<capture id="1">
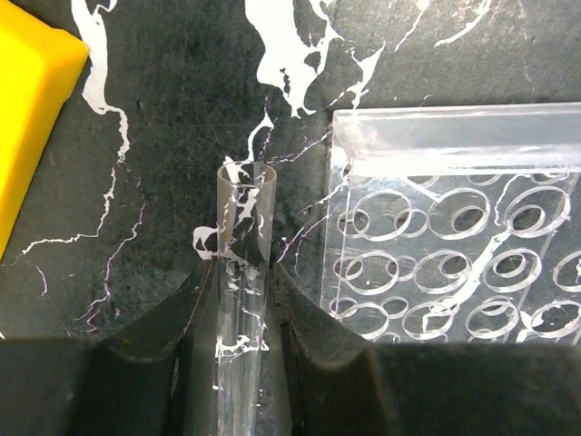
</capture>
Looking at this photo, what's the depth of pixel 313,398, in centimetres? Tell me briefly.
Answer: Pixel 313,398 sits about 5.1 centimeters away.
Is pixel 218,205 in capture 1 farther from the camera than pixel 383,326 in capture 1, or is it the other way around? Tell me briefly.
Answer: I think pixel 383,326 in capture 1.
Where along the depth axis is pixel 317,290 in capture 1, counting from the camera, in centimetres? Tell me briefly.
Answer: Somewhere near 15.6 centimeters.
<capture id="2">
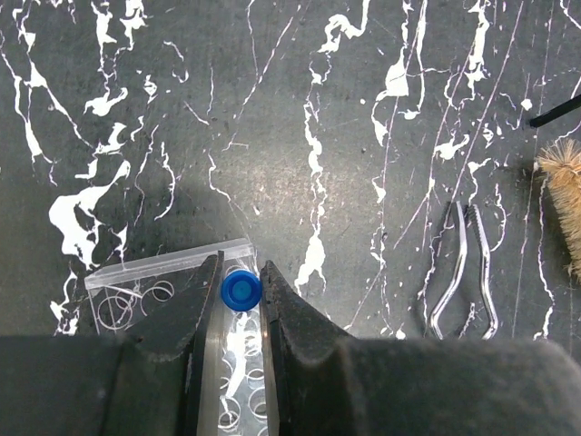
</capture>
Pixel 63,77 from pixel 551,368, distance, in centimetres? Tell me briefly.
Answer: My estimate is 22.1 centimeters.
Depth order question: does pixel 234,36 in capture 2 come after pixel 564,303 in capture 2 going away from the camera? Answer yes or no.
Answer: no
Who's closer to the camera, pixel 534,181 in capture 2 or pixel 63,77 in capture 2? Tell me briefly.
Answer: Going with pixel 63,77 in capture 2.
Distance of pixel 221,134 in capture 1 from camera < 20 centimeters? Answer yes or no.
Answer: yes
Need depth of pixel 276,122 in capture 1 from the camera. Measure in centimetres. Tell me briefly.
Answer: Estimated at 12.0 centimeters.
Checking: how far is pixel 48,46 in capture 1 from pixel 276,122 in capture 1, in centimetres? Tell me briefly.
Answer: Best guess: 6.5 centimeters.
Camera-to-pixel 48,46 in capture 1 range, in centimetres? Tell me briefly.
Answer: That's 9.4 centimeters.
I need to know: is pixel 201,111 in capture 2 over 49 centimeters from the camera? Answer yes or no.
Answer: no
